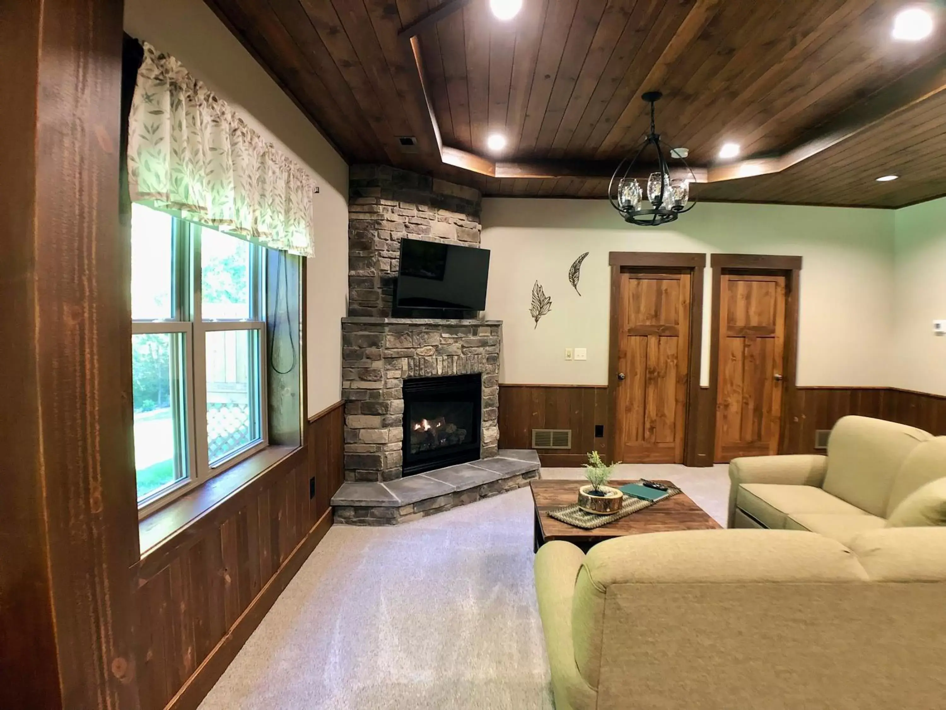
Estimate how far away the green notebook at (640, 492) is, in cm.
251.6
